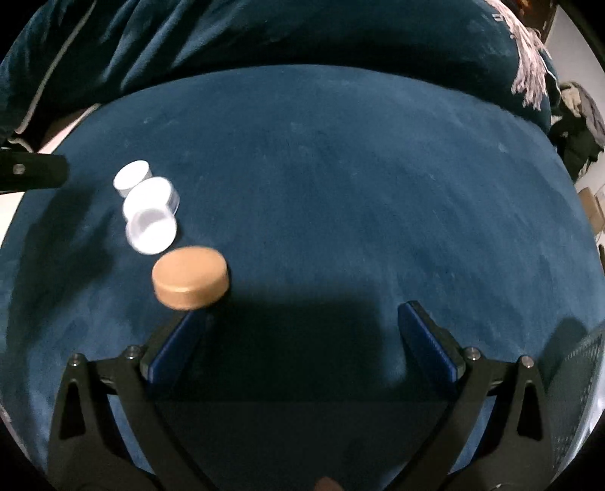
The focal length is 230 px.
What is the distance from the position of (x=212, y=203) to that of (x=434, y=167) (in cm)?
18.1

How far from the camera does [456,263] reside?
0.425ft

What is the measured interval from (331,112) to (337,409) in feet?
0.760

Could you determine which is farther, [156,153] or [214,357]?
[156,153]

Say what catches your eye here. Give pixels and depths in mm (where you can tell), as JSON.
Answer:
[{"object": "open white cup", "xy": [151, 230], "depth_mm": 120}, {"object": "blue plush blanket", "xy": [340, 170], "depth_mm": 160}, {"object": "gold-brown lid", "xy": [190, 278]}]

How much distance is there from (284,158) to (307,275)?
90 millimetres

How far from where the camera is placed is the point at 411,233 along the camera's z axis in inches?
5.43

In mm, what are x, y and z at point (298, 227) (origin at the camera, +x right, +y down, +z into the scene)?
(0, -8, 135)

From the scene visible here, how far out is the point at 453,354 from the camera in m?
0.064

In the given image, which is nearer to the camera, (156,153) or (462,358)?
(462,358)

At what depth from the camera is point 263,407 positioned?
0.087 meters

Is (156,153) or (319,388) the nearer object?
(319,388)

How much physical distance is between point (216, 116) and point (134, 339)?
198 mm

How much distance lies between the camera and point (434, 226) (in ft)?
0.466

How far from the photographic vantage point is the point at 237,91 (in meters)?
0.217

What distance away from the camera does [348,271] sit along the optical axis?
0.124 metres

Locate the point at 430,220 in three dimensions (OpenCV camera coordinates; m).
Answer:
(0.092, -0.014, 0.144)

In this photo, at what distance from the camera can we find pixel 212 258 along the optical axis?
114mm
